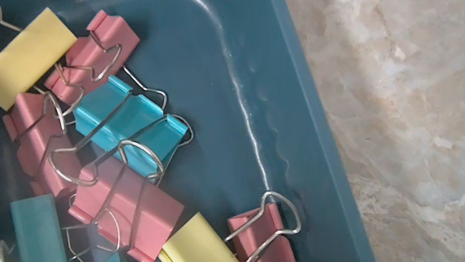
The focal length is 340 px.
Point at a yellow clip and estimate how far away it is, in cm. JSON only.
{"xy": [196, 256], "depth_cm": 15.6}
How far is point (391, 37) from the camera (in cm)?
20.7
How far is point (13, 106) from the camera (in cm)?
17.9
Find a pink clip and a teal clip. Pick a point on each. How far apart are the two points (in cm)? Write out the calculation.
Pink clip: pixel (99, 53), depth: about 18.3 cm
Teal clip: pixel (35, 212), depth: about 17.2 cm
Difference in the image plane: about 8.2 cm
Depth difference = 18.3 - 17.2 = 1.1 cm
Total distance = sqrt(difference in the image plane^2 + depth difference^2) = sqrt(8.2^2 + 1.1^2) = 8.3 cm
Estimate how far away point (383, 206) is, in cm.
19.1
